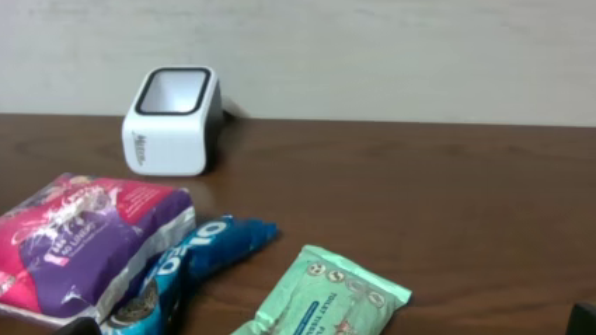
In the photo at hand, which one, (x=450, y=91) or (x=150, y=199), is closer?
(x=150, y=199)

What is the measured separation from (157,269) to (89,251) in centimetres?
4.5

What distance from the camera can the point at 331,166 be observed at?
50.5 cm

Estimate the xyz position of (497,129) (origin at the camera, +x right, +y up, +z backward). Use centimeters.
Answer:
(25.5, 4.8, -57.0)

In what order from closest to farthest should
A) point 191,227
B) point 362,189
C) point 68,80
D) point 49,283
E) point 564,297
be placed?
1. point 49,283
2. point 564,297
3. point 191,227
4. point 362,189
5. point 68,80

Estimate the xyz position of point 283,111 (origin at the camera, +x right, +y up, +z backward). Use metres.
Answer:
(-0.018, 0.075, -0.624)

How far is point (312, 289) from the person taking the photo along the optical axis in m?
0.294

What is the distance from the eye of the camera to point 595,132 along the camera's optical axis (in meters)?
0.550

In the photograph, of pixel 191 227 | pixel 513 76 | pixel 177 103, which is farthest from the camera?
pixel 513 76

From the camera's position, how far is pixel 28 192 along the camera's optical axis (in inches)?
19.17

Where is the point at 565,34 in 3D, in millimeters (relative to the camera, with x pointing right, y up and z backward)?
(315, 157, -520)

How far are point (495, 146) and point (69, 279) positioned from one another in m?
0.460

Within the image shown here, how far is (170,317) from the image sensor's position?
11.69 inches

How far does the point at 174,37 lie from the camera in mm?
600

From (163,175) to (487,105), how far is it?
0.405m

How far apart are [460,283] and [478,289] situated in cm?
1.4

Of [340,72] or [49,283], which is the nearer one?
[49,283]

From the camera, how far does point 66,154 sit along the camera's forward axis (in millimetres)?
564

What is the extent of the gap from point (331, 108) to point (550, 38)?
27.7 cm

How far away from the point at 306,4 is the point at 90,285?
406 millimetres

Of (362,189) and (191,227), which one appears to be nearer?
(191,227)

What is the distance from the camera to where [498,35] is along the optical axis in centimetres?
53.3

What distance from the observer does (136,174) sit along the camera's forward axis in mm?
509
